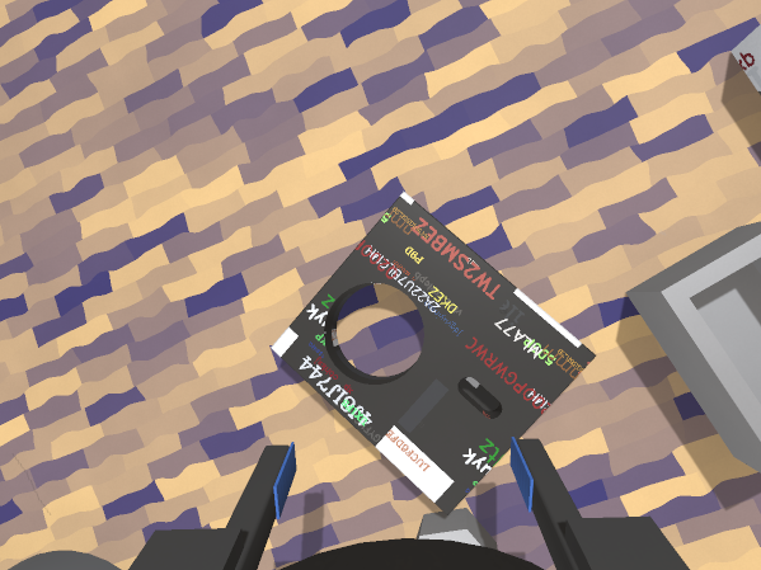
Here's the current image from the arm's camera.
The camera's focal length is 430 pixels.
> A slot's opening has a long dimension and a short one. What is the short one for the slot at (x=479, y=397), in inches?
about 0.3 inches
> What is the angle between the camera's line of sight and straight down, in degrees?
about 11 degrees
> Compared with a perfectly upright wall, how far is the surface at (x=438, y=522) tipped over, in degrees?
about 0 degrees
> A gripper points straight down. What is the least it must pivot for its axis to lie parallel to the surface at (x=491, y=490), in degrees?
about 90 degrees
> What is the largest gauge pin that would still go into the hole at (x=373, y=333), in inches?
about 1.6 inches
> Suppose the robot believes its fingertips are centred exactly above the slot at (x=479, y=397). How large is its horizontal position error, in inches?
about 1.0 inches
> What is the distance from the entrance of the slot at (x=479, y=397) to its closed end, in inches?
about 0.4 inches
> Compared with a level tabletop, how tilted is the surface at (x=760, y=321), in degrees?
about 0 degrees
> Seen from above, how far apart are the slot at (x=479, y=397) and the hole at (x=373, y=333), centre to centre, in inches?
about 1.9 inches
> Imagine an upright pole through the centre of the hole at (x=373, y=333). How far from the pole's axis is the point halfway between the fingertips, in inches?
about 1.4 inches
